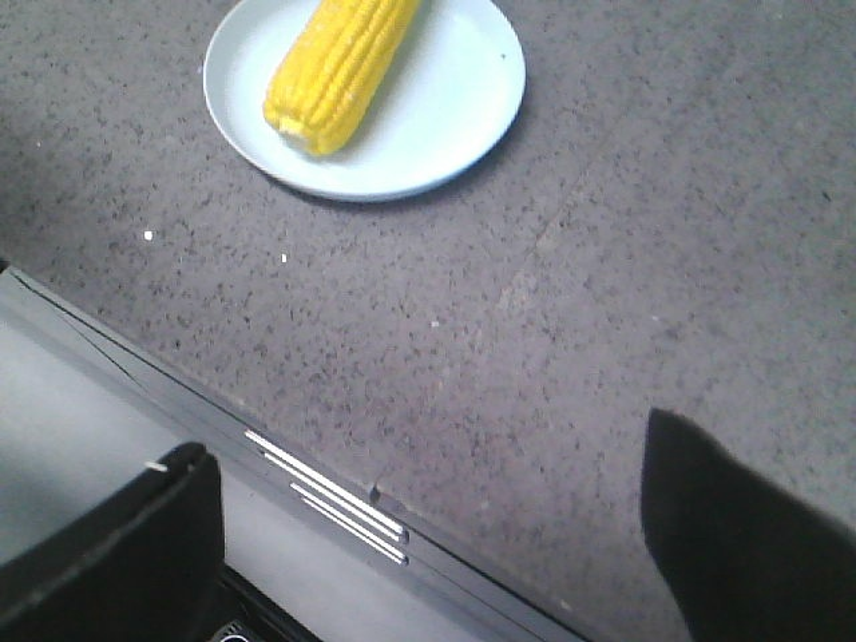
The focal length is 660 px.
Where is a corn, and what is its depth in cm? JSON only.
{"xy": [323, 87], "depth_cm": 34.5}
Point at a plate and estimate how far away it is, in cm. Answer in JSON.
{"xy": [450, 94], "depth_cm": 39.9}
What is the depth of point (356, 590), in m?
1.14
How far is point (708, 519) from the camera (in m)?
0.10
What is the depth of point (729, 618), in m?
0.09
